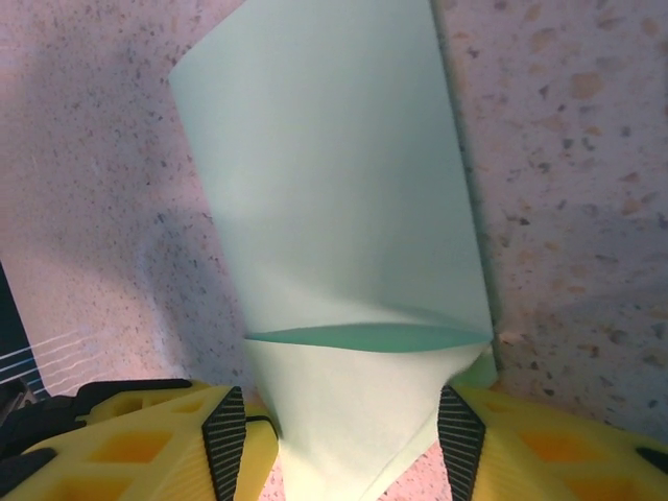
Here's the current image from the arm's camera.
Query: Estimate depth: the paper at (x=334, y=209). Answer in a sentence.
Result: I'd say 108mm.
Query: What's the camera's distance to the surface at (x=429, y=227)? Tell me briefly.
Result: Roughly 90mm from the viewpoint.
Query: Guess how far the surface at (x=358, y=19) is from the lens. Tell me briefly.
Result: 88mm from the camera.
